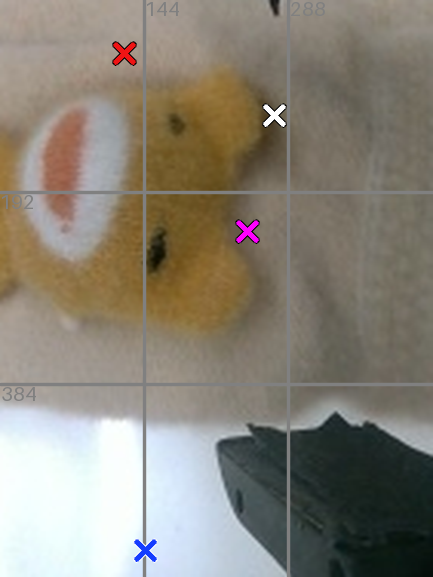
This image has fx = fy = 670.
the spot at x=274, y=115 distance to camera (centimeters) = 12.4
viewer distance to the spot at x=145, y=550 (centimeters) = 16.5
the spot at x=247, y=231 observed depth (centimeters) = 12.4
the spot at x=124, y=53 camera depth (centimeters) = 14.5
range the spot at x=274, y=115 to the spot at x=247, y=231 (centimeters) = 2.3
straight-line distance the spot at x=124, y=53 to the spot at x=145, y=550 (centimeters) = 11.6
